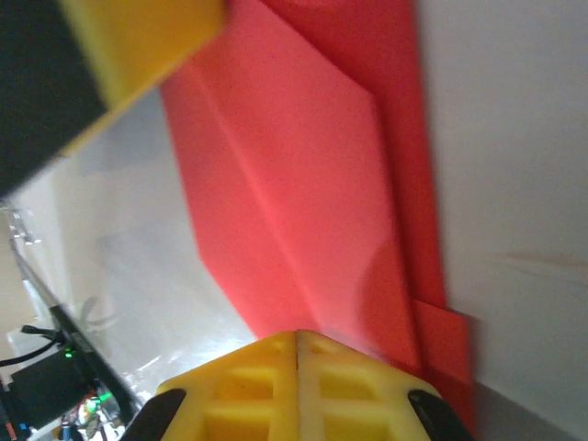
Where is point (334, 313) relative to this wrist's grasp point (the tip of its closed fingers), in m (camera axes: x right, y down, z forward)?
(0.010, -0.008, 0.006)

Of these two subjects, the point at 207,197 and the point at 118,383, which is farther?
the point at 118,383

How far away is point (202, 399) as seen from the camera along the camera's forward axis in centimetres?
6.1

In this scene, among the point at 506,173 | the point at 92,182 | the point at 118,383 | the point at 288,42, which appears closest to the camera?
the point at 506,173

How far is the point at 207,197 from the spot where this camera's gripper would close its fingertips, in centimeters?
6.2

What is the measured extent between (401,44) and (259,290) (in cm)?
8.6

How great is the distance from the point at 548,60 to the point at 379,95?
0.092 ft

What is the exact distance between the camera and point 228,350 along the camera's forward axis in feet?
0.507

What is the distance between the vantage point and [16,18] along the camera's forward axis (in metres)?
0.066

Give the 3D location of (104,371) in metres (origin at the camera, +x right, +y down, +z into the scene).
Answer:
(-0.185, 0.148, 0.352)

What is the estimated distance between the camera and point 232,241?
12.5cm

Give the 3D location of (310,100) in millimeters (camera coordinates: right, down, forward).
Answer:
(4, -28, 83)

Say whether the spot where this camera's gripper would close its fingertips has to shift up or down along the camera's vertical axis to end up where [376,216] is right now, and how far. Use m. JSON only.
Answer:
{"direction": "up", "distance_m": 0.035}

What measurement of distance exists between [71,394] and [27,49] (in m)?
0.400

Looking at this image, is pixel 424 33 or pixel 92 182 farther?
pixel 92 182

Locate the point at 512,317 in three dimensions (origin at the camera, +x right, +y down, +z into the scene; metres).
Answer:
(0.041, 0.018, 0.067)

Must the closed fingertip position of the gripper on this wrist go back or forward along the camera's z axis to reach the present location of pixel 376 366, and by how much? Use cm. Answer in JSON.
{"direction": "back", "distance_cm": 2.2}

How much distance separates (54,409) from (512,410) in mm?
419

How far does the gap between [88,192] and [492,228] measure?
0.224 meters

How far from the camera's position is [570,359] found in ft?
0.205

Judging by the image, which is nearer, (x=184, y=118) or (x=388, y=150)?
(x=388, y=150)

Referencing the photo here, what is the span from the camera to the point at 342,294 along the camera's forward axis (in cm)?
9.6

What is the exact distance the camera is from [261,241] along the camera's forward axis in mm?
113

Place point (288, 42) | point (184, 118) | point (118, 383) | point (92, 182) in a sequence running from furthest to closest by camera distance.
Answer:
point (118, 383) > point (92, 182) > point (184, 118) > point (288, 42)

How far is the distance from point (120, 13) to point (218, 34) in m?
0.031

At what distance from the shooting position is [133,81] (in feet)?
0.248

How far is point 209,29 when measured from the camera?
88 millimetres
